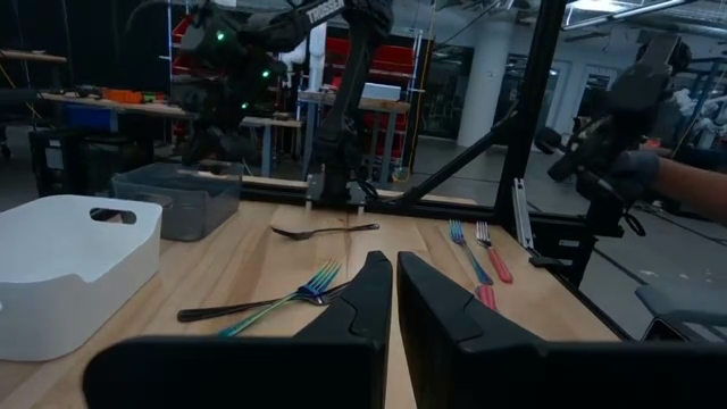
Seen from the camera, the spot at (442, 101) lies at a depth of 5.03 m.
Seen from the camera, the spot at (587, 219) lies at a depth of 0.81 m.
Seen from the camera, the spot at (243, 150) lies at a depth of 0.54 m.
